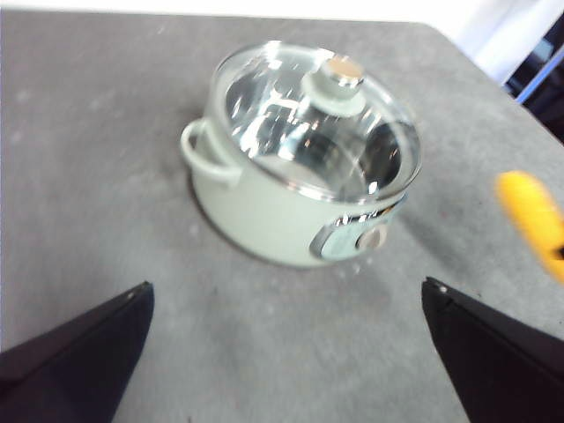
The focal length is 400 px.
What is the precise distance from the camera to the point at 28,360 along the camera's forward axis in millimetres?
82

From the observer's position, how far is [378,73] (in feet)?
2.660

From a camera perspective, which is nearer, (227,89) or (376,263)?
(227,89)

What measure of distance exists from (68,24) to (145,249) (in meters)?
0.413

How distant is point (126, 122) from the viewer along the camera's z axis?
1.718 ft

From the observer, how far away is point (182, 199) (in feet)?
1.563

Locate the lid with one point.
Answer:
(316, 115)

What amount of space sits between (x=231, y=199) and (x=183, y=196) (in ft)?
0.369

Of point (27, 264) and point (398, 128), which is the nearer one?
point (27, 264)

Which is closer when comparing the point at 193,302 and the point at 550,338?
the point at 550,338

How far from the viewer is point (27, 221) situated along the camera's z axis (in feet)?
1.316

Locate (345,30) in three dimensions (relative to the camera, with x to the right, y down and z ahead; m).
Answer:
(0.126, -0.400, 0.884)

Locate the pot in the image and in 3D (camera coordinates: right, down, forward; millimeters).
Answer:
(291, 211), at (2, 0, 368)

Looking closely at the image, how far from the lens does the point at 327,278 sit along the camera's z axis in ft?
1.545

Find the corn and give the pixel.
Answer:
[533, 220]

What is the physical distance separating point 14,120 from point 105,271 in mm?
231

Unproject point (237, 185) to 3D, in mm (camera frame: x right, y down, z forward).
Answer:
(-48, -25, 374)

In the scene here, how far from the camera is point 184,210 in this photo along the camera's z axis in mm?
468

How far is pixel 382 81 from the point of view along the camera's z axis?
2.618ft

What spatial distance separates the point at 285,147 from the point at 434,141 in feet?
1.064
